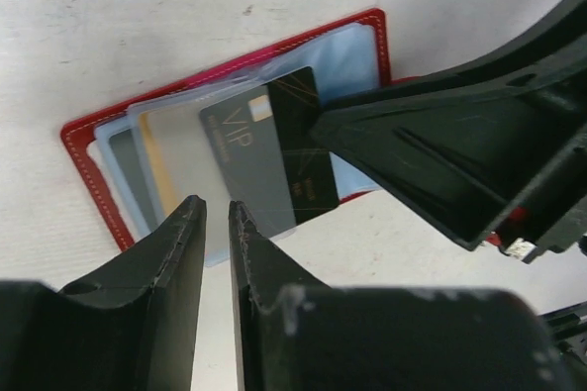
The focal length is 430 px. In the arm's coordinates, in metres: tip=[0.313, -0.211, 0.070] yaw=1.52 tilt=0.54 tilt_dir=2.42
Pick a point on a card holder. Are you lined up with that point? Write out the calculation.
Card holder: pixel (79, 131)
Spot straight below the gripper: (179, 145)
Error right in the image ~ -0.042 m
Error up in the image ~ 0.010 m
Image right, in the arm's axes = (cos(yaw), sin(yaw)) = (cos(1.52), sin(1.52)) = (0.051, 0.999)
Image up, in the arm's axes = (-sin(yaw), cos(yaw)) = (-0.999, 0.051)
Move = error right * image right + error up * image up = -0.042 * (0.051, 0.999) + 0.010 * (-0.999, 0.051) = (-0.012, -0.041) m
Target = tip + move = (0.313, -0.211) + (-0.012, -0.041) = (0.301, -0.252) m
Length of the move = sqrt((-0.012)**2 + (-0.041)**2) = 0.043 m
Lined up (within 0.02 m)? 0.043 >= 0.02, so no
